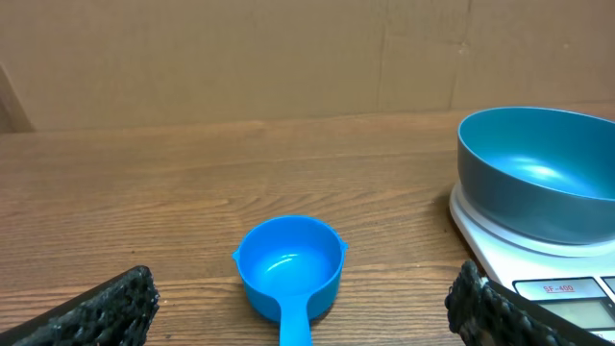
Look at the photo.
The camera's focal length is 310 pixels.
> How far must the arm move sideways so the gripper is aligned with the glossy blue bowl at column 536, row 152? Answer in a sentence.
Compared with the fingertips, the glossy blue bowl at column 536, row 152 sits off to the side by 26.0 centimetres to the right.
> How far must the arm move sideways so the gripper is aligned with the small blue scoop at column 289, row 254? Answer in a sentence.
Compared with the fingertips, the small blue scoop at column 289, row 254 sits off to the side by 1.8 centimetres to the left.
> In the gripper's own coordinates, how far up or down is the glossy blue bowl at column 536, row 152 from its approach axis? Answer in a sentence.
The TCP, moving up or down in the gripper frame to center on the glossy blue bowl at column 536, row 152, needs to go 6.1 centimetres down.
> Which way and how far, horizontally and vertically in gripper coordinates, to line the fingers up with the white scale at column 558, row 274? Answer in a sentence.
The in-plane displacement from the gripper axis to the white scale at column 558, row 274 amounts to 20.8 centimetres to the right and 11.6 centimetres down.
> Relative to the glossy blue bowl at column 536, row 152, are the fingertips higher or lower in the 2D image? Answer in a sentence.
The fingertips are lower in the 2D image.
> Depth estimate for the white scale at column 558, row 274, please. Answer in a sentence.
Relative to the camera, the white scale at column 558, row 274 sits at a depth of 25.7 centimetres.
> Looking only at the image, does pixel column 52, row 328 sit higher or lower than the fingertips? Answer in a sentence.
In the image, pixel column 52, row 328 appears lower than the fingertips.
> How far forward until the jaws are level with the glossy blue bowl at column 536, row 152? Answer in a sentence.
Ignoring sideways offset, the glossy blue bowl at column 536, row 152 is ahead of the fingertips along the approach axis by 25.8 centimetres.
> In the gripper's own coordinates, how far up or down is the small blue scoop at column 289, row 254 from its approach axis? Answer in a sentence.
The gripper's vertical error to the small blue scoop at column 289, row 254, expressed in its own frame, is 13.3 centimetres down.
